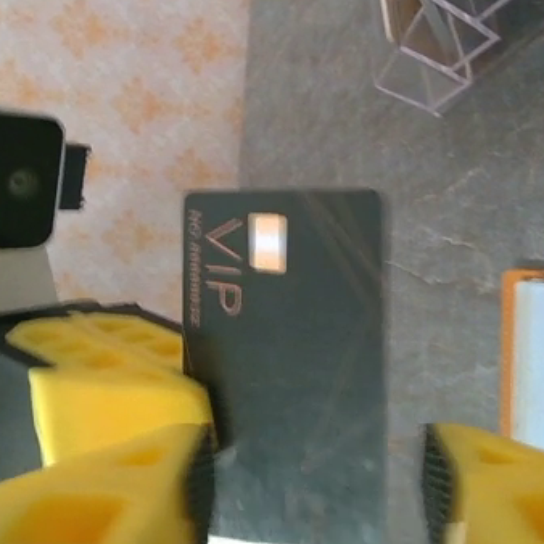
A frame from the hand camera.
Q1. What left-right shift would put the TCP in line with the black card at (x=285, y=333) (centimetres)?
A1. 0.6 cm left

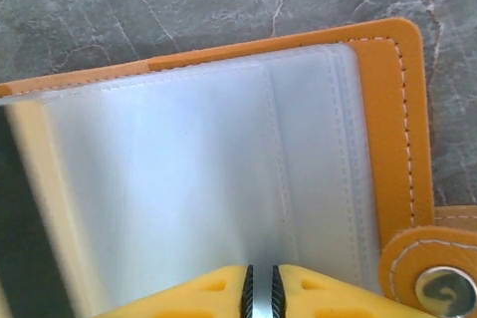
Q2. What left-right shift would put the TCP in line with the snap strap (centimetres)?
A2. 3.7 cm right

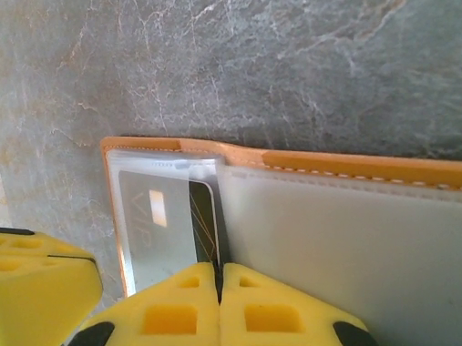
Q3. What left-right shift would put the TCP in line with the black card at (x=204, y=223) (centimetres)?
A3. 0.5 cm left

